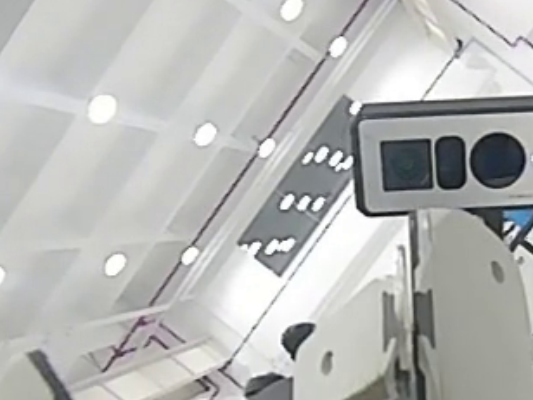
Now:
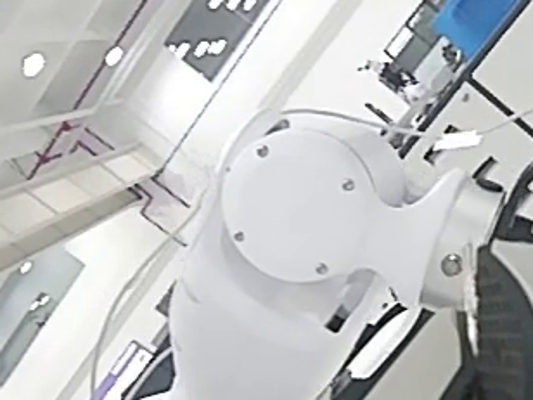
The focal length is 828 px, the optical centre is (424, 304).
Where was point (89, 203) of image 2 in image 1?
[158, 394]
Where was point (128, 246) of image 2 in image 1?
out of view
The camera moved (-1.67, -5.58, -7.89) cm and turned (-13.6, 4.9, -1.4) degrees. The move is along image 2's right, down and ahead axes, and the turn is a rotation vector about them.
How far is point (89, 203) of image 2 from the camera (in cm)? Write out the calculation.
Match in image 1: (158, 394)
Lens distortion: too large to triangulate
Depth: about 616.6 cm
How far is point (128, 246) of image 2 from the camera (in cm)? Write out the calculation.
Match in image 1: out of view, so can't triangulate
Depth: about 590.9 cm
